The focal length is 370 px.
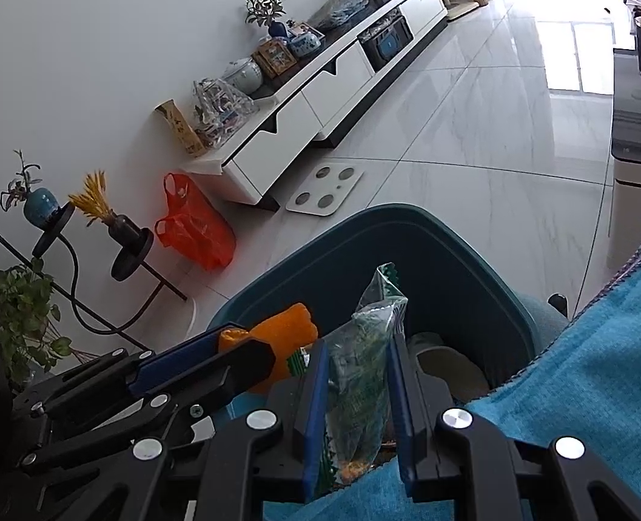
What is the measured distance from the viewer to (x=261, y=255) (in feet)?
4.82

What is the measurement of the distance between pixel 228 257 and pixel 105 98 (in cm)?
89.7

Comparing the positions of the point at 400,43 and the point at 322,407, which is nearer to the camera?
the point at 322,407

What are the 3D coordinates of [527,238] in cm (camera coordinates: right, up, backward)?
(57.0, 6.2, -91.9)

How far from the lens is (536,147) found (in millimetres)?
1104

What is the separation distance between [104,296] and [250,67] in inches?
48.22

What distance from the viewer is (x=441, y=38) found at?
2.02 metres

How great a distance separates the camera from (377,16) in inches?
65.75

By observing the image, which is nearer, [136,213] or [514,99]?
[514,99]

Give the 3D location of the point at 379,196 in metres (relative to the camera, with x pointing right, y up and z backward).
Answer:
(0.213, 0.230, -1.322)

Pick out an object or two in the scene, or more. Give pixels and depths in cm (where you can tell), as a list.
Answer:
- orange peel [288, 330]: 15.1 cm
- clear green-printed snack wrapper [364, 366]

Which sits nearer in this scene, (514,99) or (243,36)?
(514,99)

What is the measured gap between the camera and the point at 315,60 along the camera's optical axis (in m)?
1.52

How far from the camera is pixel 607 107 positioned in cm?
103.8

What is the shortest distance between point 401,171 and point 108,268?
1292 mm

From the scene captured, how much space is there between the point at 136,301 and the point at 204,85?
1.01 metres

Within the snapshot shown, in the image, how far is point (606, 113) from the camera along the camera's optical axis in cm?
102.2

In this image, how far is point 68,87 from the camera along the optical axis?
1161 millimetres
